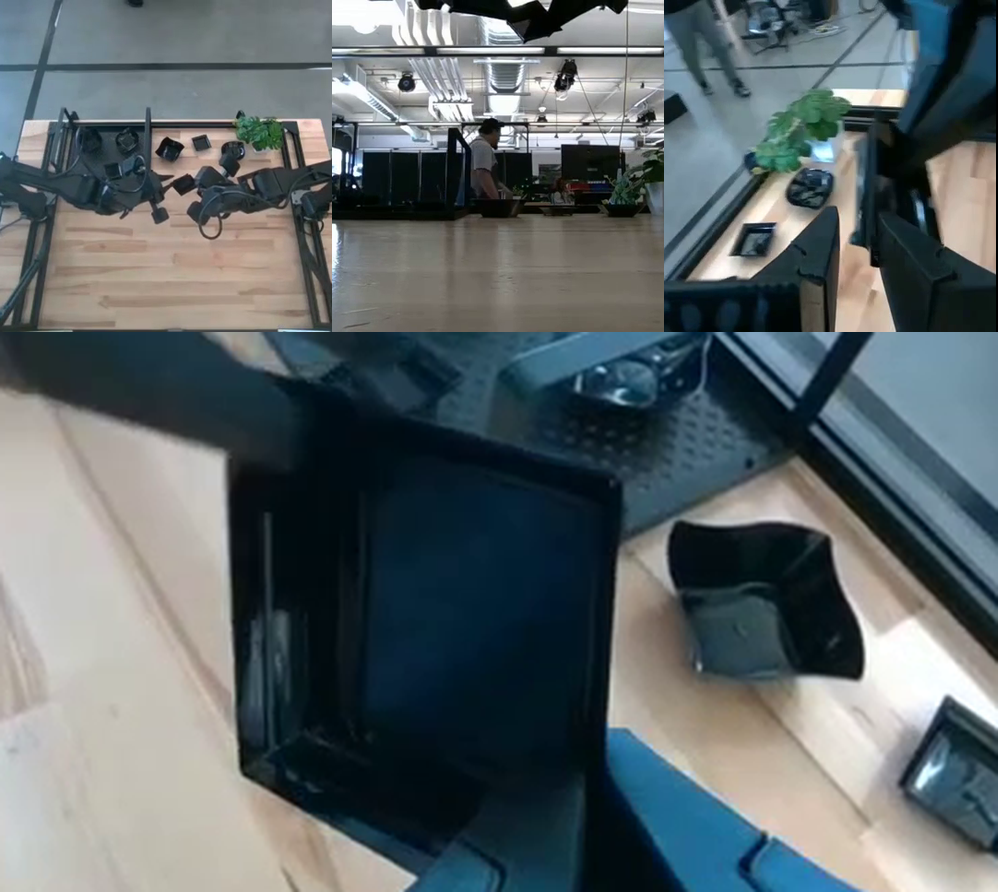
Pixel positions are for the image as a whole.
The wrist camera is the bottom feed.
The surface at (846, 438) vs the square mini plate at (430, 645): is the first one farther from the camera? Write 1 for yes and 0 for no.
1
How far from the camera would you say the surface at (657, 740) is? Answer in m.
0.404 metres, roughly.
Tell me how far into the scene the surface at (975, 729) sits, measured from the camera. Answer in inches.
It's roughly 16.4 inches from the lens.
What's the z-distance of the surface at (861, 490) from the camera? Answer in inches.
Maybe 19.2 inches.
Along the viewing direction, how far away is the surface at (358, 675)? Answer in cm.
It's roughly 13.2 centimetres from the lens.
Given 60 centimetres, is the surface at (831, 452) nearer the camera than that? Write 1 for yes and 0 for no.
1
